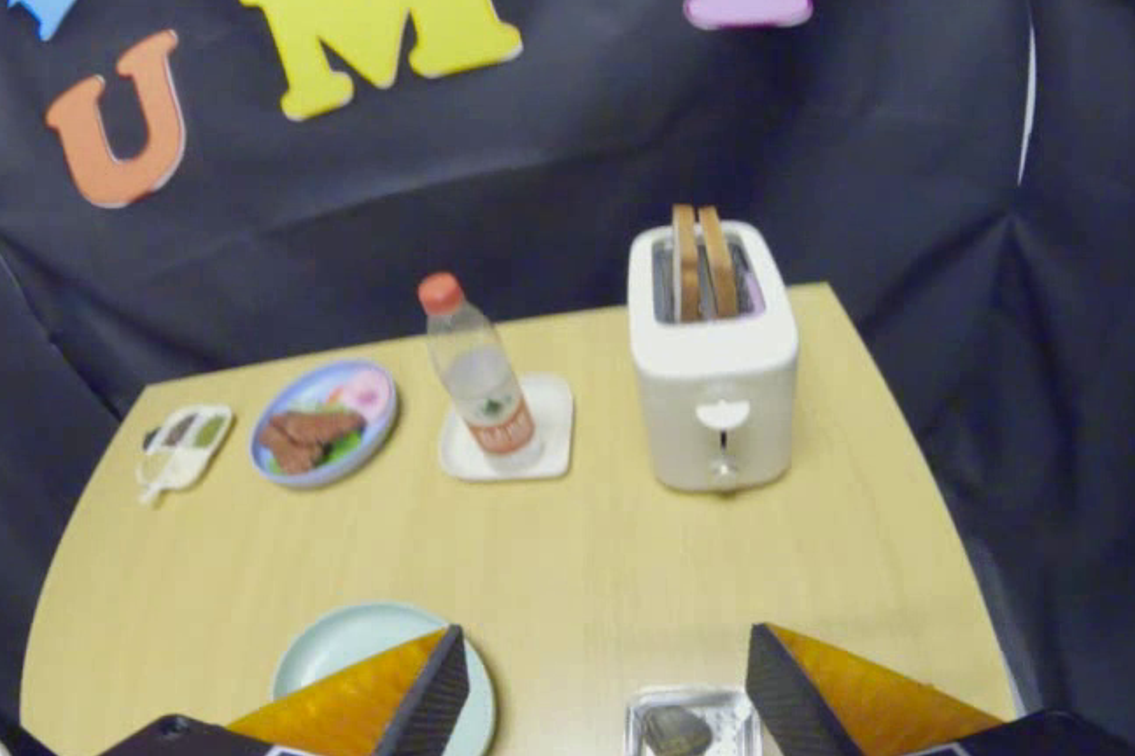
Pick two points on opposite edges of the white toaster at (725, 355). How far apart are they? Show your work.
Physical size ~ 11.4 cm
Edge pixels: (634, 365), (798, 348)
Size in the image = sqrt((798 - 634)**2 + (365 - 348)**2) = 165 px
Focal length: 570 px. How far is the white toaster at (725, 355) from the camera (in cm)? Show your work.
Distance = focal length * physical size / size in the image = 570 * 11.4 / 165 = 39.4 cm
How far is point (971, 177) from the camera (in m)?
0.612
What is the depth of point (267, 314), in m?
0.796
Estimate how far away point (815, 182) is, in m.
0.681
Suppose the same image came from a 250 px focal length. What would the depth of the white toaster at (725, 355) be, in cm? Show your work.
Distance = focal length * physical size / size in the image = 250 * 11.4 / 165 = 17.3 cm
